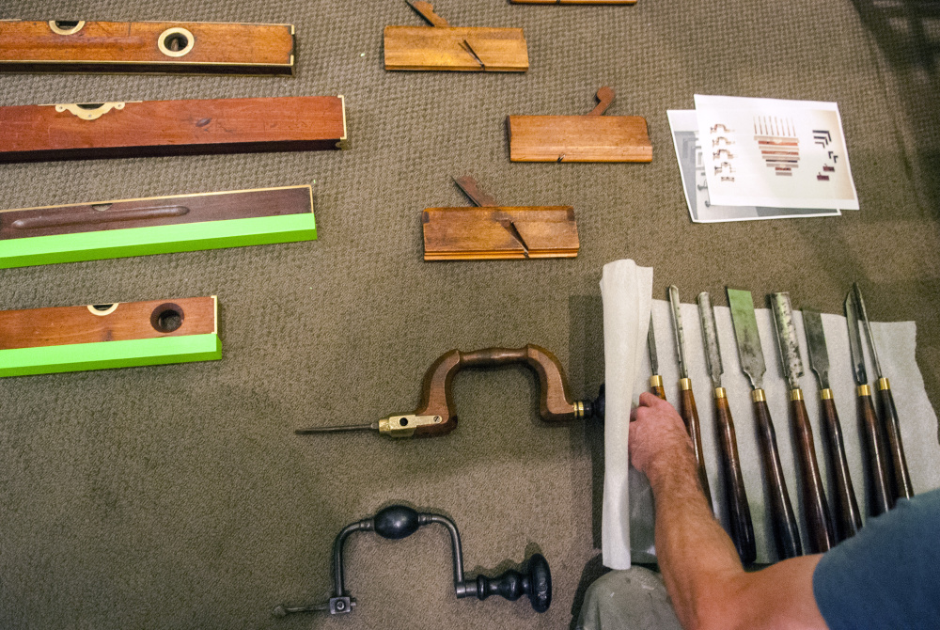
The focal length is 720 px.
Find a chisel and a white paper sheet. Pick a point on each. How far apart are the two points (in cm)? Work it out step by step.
Chisel: pixel (763, 424), depth ≈ 108.5 cm
White paper sheet: pixel (620, 396), depth ≈ 104.5 cm
Difference across the image ≈ 22.7 cm
Depth difference = 108.5 - 104.5 = 4.0 cm
Total distance = √(difference across the image² + depth difference²) = √(22.7² + 4.0²) = 23.0 cm
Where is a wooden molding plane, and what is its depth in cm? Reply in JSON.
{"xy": [498, 230], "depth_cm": 115.4}
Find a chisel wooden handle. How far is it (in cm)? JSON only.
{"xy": [733, 481], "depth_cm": 105.0}
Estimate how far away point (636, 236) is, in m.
1.214
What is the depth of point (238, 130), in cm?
115.5
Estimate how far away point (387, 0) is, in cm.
129.6
